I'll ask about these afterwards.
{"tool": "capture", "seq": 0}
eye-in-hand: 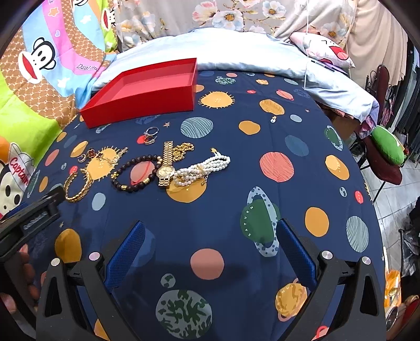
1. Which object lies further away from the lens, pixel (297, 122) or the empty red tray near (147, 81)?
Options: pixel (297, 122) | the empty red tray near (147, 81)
the empty red tray near (147, 81)
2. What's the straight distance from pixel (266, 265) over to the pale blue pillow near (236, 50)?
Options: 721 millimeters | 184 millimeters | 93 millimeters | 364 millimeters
721 millimeters
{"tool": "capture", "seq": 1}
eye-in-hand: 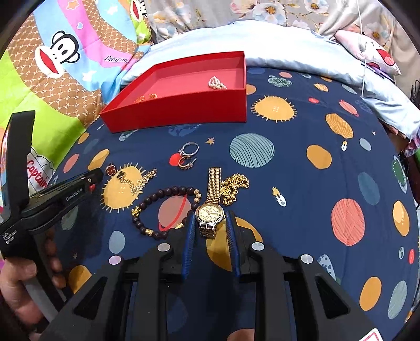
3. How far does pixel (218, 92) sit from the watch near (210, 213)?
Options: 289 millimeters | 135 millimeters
135 millimeters
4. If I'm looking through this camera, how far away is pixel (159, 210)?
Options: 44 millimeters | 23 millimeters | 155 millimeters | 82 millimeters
155 millimeters
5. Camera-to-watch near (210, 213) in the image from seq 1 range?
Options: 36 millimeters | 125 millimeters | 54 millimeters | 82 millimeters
125 millimeters
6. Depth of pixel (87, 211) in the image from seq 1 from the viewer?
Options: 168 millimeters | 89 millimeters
168 millimeters
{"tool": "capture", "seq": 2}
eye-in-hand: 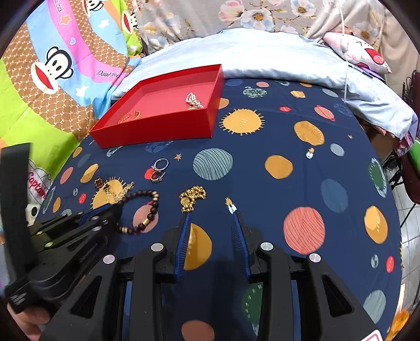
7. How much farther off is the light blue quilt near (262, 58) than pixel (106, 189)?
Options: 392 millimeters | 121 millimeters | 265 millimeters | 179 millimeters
179 millimeters
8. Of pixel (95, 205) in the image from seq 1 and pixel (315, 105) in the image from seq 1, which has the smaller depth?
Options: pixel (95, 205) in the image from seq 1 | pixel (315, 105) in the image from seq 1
pixel (95, 205) in the image from seq 1
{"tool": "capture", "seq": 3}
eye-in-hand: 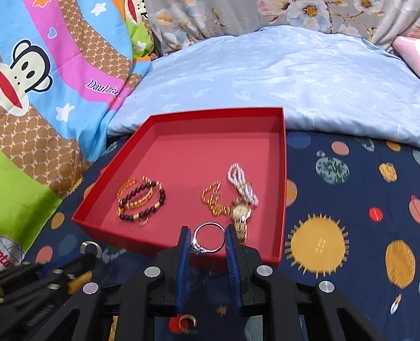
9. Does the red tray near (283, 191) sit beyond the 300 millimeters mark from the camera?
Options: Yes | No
No
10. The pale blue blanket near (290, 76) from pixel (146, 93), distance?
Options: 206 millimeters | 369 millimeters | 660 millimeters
369 millimeters
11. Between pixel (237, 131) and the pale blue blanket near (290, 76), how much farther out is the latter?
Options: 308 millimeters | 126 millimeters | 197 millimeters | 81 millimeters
81 millimeters
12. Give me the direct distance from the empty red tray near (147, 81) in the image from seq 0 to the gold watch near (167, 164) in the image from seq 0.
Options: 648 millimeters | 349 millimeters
349 millimeters
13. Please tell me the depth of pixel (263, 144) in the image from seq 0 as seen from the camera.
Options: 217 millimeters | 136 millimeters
217 millimeters
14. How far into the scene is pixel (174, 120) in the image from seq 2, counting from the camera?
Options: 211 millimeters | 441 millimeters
211 millimeters
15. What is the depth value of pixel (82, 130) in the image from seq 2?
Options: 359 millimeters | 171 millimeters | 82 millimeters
359 millimeters
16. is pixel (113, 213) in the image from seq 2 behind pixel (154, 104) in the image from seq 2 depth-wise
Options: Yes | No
No
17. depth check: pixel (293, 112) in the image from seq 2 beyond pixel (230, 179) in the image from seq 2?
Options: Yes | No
Yes
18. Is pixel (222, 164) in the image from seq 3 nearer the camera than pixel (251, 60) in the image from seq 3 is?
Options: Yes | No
Yes
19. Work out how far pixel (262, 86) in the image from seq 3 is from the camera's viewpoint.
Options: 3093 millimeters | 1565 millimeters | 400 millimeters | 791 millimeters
400 millimeters
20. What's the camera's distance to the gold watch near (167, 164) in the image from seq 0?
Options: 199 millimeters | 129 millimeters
199 millimeters
